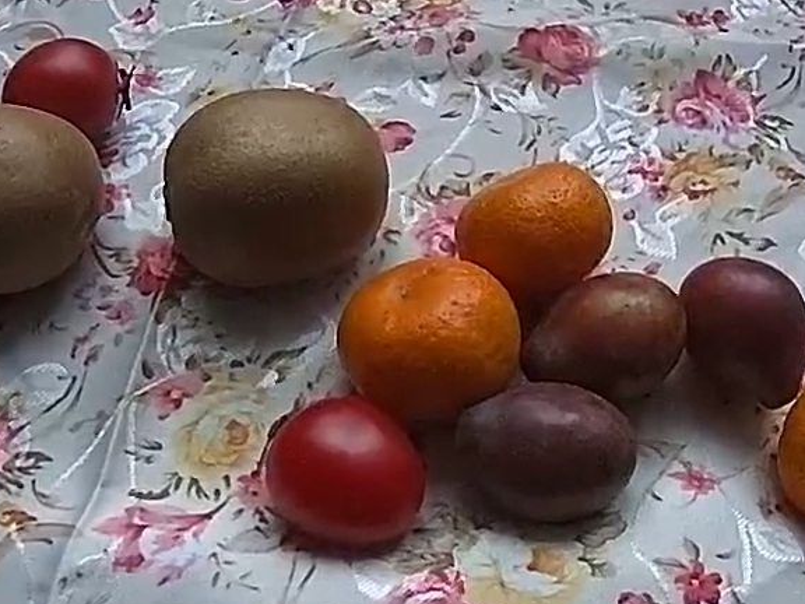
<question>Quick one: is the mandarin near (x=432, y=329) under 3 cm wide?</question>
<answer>Nope.</answer>
